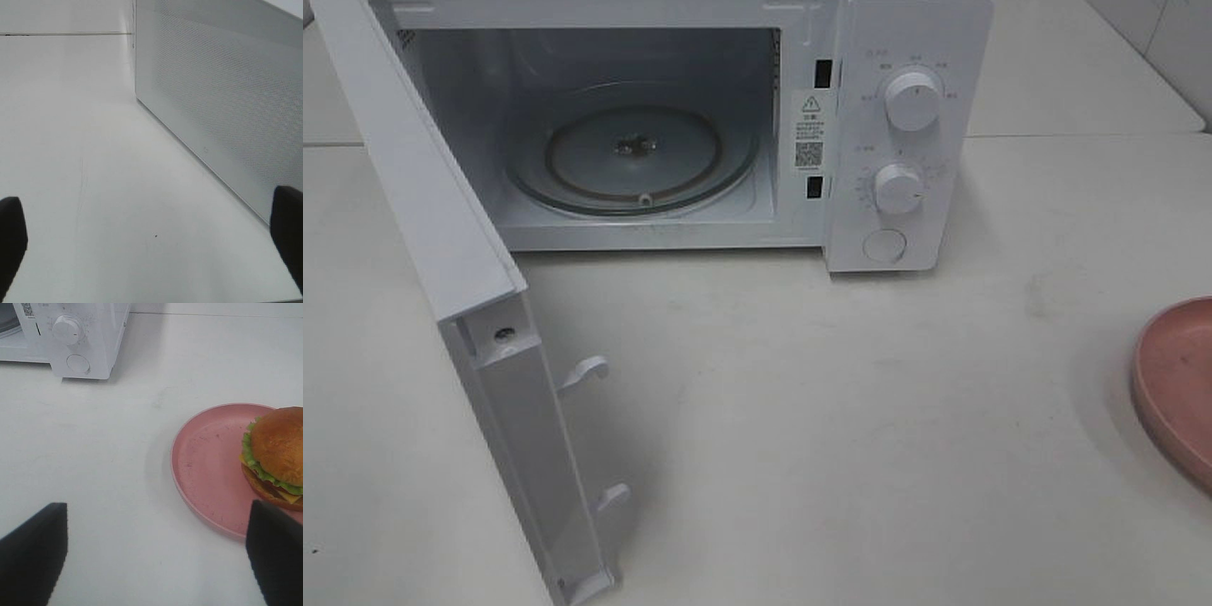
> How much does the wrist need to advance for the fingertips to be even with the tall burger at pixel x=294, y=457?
19 cm.
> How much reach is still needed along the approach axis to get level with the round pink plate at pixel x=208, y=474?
26 cm.
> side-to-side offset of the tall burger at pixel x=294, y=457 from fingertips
Right by 14 cm.
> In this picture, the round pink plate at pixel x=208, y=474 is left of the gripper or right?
Right.
